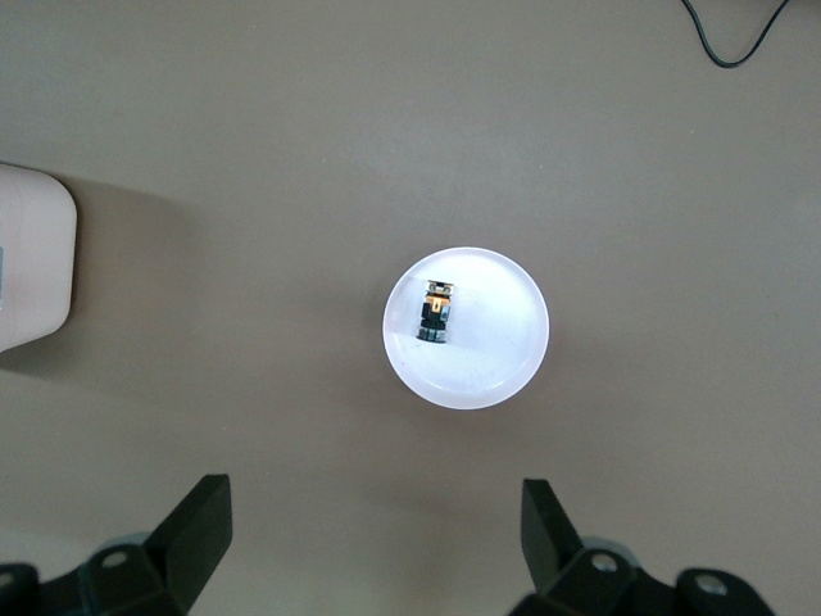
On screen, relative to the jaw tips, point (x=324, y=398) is higher.
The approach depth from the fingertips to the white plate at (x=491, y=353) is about 0.407 m.
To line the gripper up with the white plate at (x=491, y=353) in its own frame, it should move 0.105 m to the right and 0.038 m down.
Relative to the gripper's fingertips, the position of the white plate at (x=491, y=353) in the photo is higher.
